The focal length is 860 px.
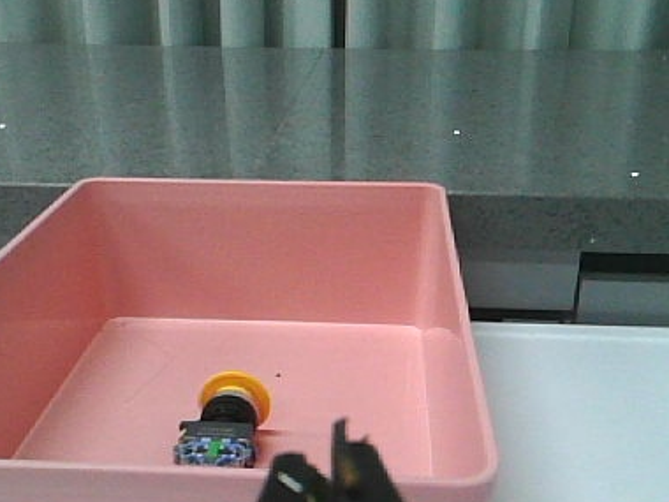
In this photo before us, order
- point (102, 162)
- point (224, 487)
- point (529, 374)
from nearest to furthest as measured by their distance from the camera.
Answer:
1. point (224, 487)
2. point (529, 374)
3. point (102, 162)

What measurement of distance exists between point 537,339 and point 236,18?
0.738m

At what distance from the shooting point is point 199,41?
1204mm

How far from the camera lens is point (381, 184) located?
561mm

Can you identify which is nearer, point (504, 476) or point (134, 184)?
point (504, 476)

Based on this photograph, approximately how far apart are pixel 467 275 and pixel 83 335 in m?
0.260

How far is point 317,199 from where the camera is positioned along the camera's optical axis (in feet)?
1.832

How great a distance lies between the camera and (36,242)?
19.06 inches

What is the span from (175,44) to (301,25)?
0.572 feet

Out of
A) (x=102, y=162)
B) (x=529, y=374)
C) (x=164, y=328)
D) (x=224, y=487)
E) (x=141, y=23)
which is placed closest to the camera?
(x=224, y=487)

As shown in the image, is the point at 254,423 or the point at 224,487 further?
the point at 254,423

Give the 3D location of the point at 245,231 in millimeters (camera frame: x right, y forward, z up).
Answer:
(-58, 568, 13)

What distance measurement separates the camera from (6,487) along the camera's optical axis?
0.919 feet

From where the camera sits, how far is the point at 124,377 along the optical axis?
20.49 inches

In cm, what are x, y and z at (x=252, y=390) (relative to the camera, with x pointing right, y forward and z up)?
(-4.3, 45.2, -7.3)

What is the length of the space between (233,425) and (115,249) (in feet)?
0.672

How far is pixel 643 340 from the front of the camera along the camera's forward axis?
0.580 m

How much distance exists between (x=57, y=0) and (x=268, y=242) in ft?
2.602

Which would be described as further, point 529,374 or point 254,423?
point 529,374

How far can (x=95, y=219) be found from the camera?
567 millimetres

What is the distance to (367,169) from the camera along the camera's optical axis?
0.623 m

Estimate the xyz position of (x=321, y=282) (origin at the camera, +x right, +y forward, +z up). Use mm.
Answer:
(-9, 580, -21)

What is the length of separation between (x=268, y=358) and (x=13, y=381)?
15.9 centimetres
